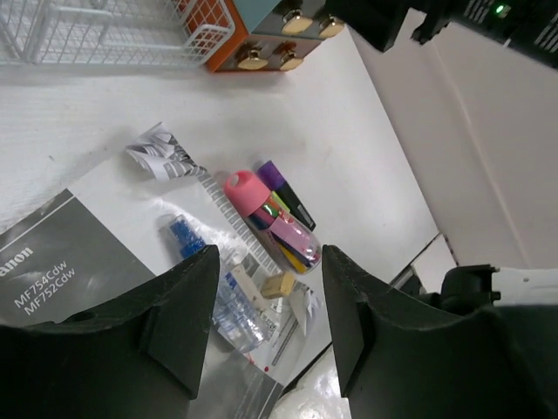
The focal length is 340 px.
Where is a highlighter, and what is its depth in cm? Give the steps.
Pixel: (270, 175)
Opposite edges: (262, 166), (313, 229)
Size in pixels = sqrt((313 - 262)^2 + (229 - 166)^2) = 81 px
Physical size ≈ 10.5 cm
Distance = focal length * physical size / size in pixels = 340 * 10.5 / 81 = 44.1 cm
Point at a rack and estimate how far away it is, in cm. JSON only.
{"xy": [123, 32], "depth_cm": 35.1}
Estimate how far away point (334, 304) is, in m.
0.11
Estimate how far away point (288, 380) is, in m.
0.33
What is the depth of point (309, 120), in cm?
54.4
